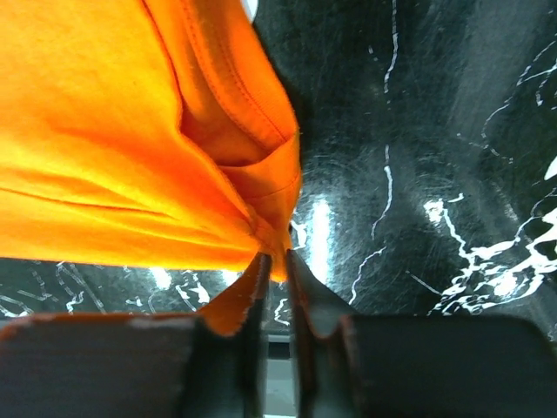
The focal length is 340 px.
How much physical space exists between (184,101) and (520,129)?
12.8 cm

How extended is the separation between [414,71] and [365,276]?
11.4 centimetres

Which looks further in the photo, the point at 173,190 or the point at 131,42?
the point at 173,190

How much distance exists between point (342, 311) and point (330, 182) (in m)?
0.079

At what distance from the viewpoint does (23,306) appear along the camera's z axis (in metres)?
0.247

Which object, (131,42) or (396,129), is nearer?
(131,42)

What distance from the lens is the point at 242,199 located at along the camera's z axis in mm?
141

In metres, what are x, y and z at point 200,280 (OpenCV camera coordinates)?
(-0.050, 0.042, 0.209)

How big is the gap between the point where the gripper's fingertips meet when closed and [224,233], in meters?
0.026

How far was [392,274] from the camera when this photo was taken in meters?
0.191

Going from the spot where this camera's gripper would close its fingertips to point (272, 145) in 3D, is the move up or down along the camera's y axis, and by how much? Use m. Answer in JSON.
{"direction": "up", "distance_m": 0.045}

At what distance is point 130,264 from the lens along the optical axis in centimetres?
18.2

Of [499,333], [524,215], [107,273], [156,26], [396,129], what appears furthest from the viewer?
[107,273]

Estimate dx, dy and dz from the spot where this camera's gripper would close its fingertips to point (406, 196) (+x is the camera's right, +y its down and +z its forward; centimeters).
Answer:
(5.8, -2.7, 0.5)

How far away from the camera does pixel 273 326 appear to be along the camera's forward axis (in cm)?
23.8

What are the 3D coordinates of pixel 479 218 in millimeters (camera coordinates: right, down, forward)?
(93, 3, 159)

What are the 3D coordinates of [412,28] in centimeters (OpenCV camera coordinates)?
(4.2, -6.0, 10.9)

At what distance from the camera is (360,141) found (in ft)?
0.453

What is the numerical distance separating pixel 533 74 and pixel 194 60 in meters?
0.116

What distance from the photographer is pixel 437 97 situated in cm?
12.4

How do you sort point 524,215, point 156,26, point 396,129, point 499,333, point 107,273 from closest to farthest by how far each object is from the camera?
1. point 499,333
2. point 156,26
3. point 396,129
4. point 524,215
5. point 107,273

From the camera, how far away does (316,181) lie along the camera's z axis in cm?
15.3

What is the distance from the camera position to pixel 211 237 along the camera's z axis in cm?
15.7

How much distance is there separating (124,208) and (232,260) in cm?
5.5

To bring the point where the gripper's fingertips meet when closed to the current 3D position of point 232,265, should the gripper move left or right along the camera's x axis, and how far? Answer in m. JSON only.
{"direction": "left", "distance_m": 0.023}

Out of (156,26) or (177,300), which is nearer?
(156,26)

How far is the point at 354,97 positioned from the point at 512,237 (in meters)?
0.110
